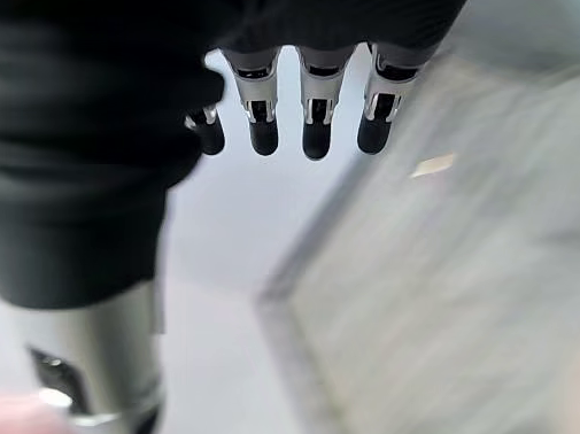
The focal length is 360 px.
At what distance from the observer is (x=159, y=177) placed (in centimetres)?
6.4

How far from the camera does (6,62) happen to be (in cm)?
4.7

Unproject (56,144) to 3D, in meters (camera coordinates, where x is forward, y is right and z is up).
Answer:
(0.054, -0.034, 0.011)

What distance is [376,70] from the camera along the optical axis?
14.9cm

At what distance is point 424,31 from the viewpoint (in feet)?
0.297

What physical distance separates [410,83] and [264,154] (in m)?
0.084

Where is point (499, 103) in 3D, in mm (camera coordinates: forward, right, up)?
(879, 494, 267)

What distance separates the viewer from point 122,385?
8.3 cm

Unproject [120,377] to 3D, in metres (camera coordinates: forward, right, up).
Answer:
(0.082, -0.040, -0.037)

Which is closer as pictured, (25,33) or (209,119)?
(25,33)

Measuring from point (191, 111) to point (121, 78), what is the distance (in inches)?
0.76

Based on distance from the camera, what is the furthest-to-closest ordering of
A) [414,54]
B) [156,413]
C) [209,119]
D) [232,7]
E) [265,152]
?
[265,152], [209,119], [414,54], [156,413], [232,7]

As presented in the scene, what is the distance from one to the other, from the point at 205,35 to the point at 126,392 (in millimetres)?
80

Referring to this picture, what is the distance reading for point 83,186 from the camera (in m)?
0.056

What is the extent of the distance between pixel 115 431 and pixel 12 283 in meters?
0.048

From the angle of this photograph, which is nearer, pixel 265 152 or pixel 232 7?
pixel 232 7

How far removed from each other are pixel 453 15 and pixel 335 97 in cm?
9.1

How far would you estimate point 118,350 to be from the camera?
0.078 metres

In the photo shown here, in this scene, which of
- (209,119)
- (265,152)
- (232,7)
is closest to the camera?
(232,7)

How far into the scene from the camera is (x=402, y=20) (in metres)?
0.086

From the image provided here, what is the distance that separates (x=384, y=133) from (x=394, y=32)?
9.5cm

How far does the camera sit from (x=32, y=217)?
0.058 metres
